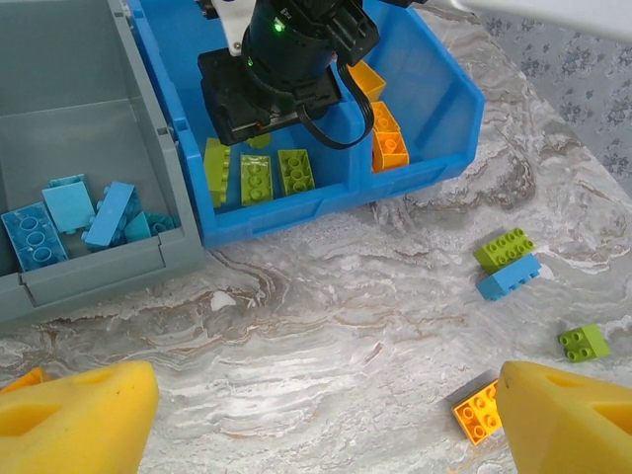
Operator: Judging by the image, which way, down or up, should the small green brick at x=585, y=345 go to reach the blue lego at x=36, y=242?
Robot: Up
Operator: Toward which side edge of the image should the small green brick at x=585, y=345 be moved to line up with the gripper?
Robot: Left
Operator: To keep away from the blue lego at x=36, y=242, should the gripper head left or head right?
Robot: Right
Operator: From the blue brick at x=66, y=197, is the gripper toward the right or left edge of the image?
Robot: Right
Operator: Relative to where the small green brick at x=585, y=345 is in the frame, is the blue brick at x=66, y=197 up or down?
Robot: Up
